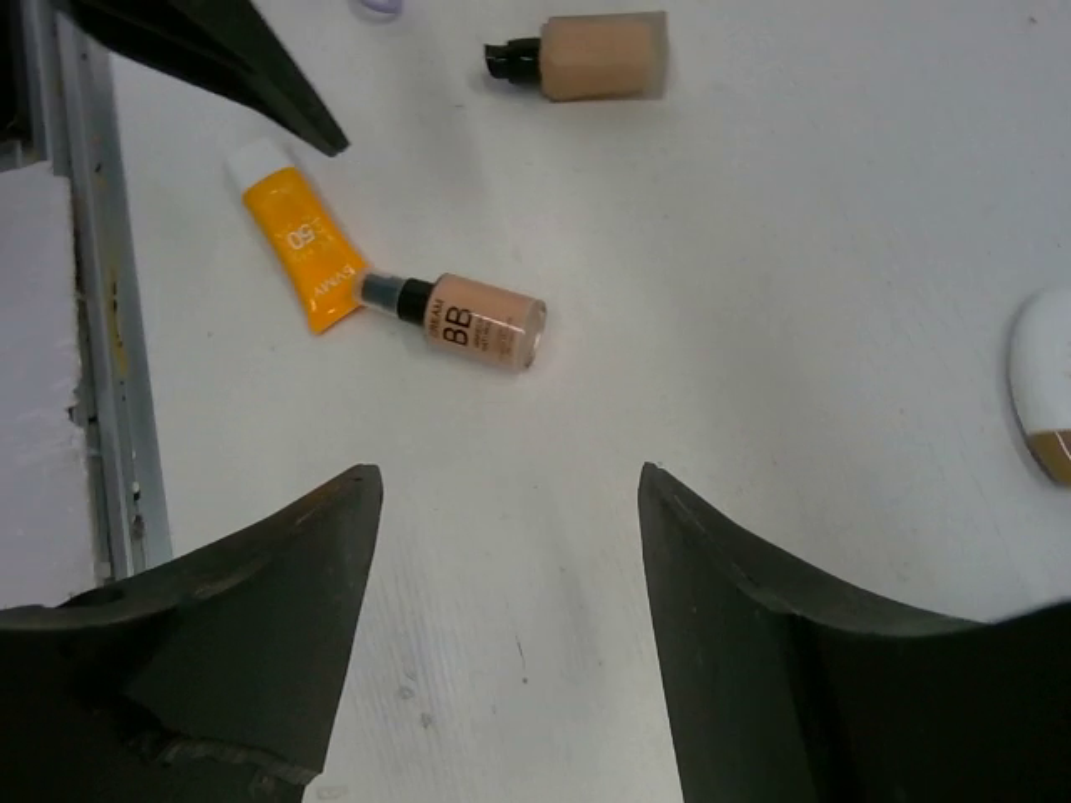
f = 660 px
When the BB cream bottle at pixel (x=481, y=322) is moved to the white oval compact, does it go right or left in the photo? Return JSON.
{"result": "right"}
Which horizontal direction in the frame leads the orange tube to the white oval compact? Return JSON.
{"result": "right"}
Is the orange tube more than 6.6 cm wide? Return JSON.
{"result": false}
